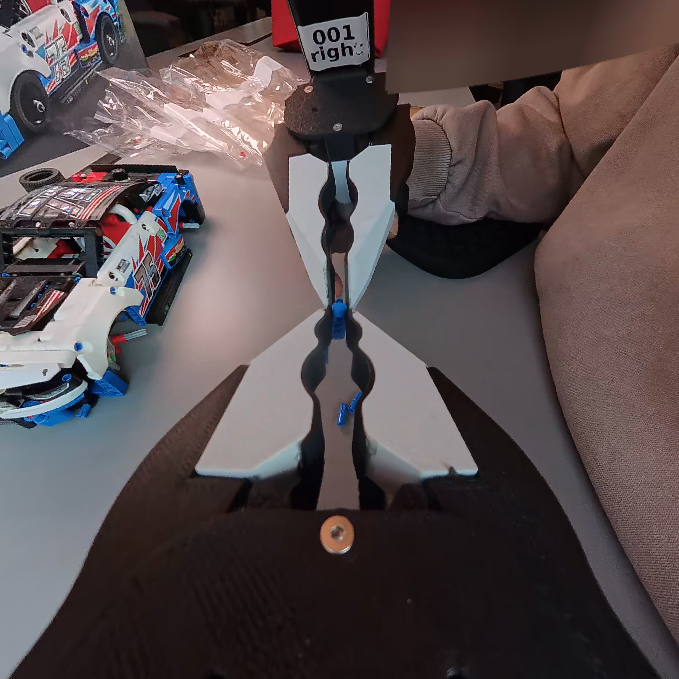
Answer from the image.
Question: What's the range from the camera to point (670,140)?
Answer: Approx. 17.2 centimetres.

Question: depth from camera for point (256,250)
Answer: Approx. 30.4 centimetres.

Question: Along the viewing direction, how far away is point (71,304)?
Answer: Approx. 18.8 centimetres.

